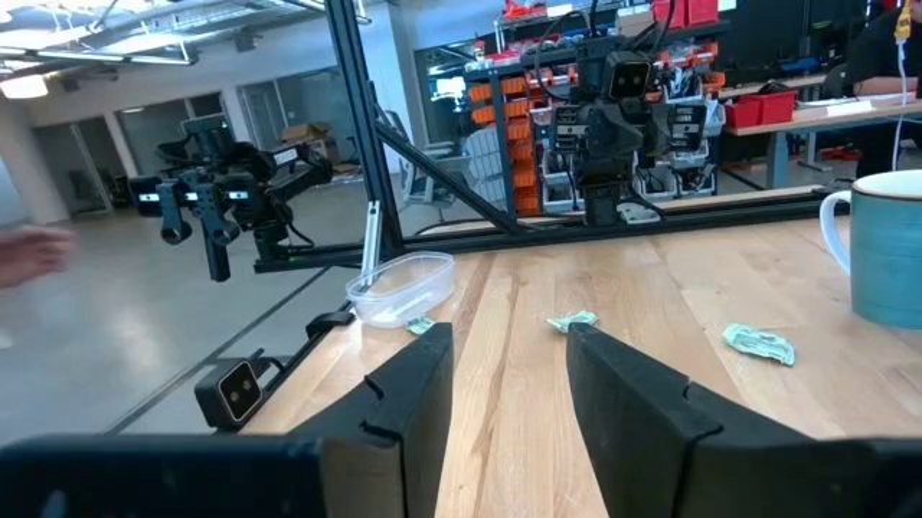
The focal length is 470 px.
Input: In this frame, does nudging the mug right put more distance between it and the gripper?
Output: yes
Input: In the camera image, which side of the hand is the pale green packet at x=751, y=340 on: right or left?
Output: right
